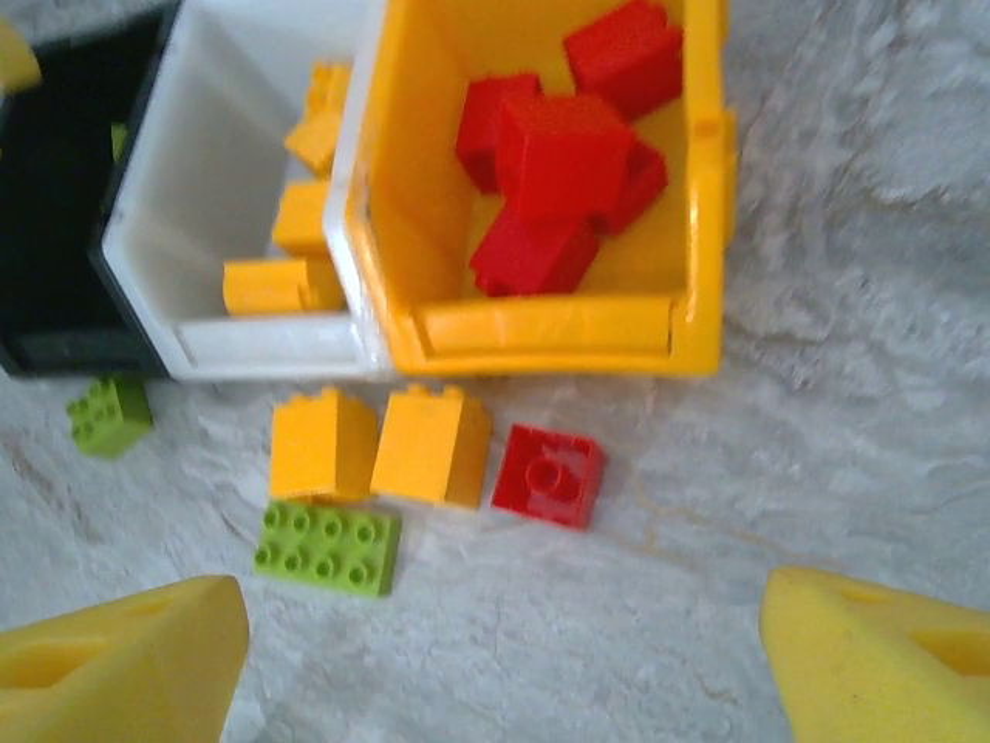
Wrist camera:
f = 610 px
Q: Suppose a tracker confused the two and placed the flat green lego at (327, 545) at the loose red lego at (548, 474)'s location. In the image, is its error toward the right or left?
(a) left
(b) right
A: (b) right
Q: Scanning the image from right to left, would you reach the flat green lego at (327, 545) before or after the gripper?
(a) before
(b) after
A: (b) after
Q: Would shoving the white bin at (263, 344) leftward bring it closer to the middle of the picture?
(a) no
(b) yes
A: (a) no
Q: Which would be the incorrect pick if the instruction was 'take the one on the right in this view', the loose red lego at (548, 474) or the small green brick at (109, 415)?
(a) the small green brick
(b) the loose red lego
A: (a) the small green brick
